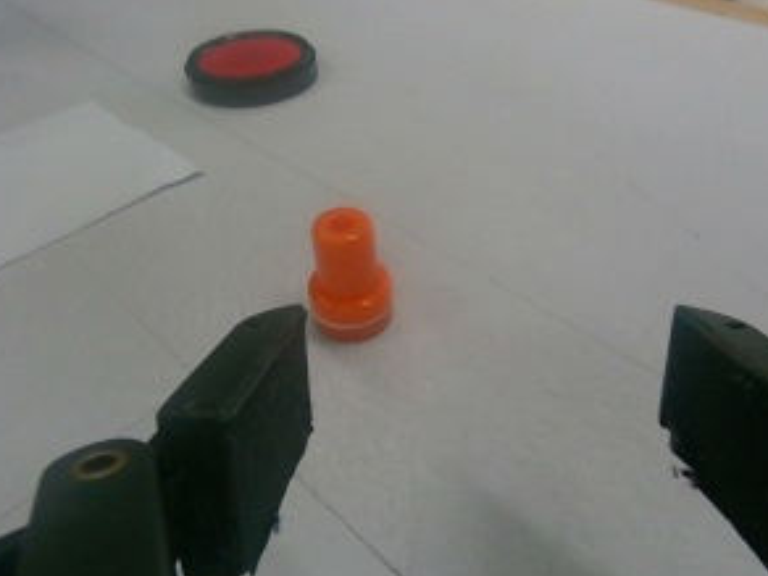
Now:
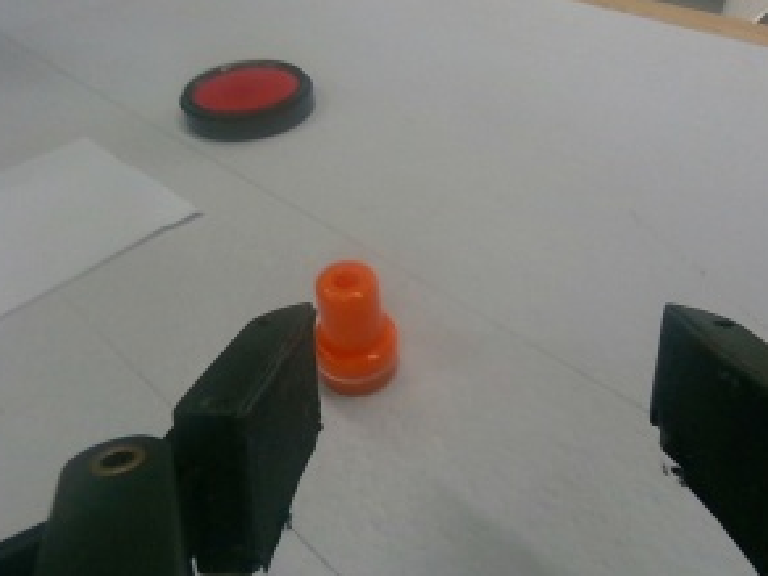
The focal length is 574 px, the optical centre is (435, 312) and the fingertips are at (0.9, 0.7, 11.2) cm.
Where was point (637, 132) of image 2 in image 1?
[642, 107]
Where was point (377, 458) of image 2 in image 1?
[371, 403]
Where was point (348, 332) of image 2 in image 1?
[343, 277]
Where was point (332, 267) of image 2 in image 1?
[329, 212]
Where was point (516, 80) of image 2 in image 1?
[521, 55]
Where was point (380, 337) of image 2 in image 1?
[374, 284]
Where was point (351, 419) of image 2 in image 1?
[344, 364]
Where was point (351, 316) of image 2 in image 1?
[346, 261]
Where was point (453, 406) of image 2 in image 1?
[447, 355]
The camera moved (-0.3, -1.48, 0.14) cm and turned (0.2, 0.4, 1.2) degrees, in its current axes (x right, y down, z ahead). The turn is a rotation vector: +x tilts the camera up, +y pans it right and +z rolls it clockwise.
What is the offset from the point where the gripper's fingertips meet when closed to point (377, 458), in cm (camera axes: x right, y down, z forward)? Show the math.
Same point in image 1: (371, 403)
Lens distortion: small
With the camera's turn undone = (371, 403) rotated by (-0.2, -0.4, -1.2) degrees = (369, 406)
Disparity in y = 406 - 458 = -52 px
Pixels from centre = 406 - 312 = 94 px
Depth = (focal length * move down - pixels from centre * move ahead) / disparity = (574 * (-1.48) - 94 * 0.14) / (-52) = (-849.52 - 13.16) / (-52) = -862.68 / (-52) = 16.6 cm
Right of the camera = (x - centre x) * depth / focal length = (377 - 435) * 16.6 / 574 = -1.7 cm
Down from the camera = (y - centre y) * depth / focal length = (458 - 312) * 16.6 / 574 = 4.2 cm
Offset = (right, down, depth) - fingertips = (-1.7, 4.2, 16.6) - (0.9, 0.7, 11.2) = (-2.6, 3.5, 5.4) cm
Would closing now pinch that exact spot? no
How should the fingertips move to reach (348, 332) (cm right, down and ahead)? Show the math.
Same point in image 1: (343, 277)
Lens distortion: small
With the camera's turn undone = (343, 277) rotated by (-0.2, -0.4, -1.2) degrees = (338, 281)
Disparity in y = 281 - 332 = -51 px
Pixels from centre = 281 - 312 = -31 px
Depth = (focal length * move down - pixels from centre * move ahead) / disparity = (574 * (-1.48) - (-31) * 0.14) / (-51) = (-849.52 - (-4.34)) / (-51) = -845.18 / (-51) = 16.6 cm
Right of the camera = (x - centre x) * depth / focal length = (348 - 435) * 16.6 / 574 = -2.5 cm
Down from the camera = (y - centre y) * depth / focal length = (332 - 312) * 16.6 / 574 = 0.6 cm
Offset = (right, down, depth) - fingertips = (-2.5, 0.6, 16.6) - (0.9, 0.7, 11.2) = (-3.4, -0.1, 5.4) cm
Would closing now pinch that exact spot? no
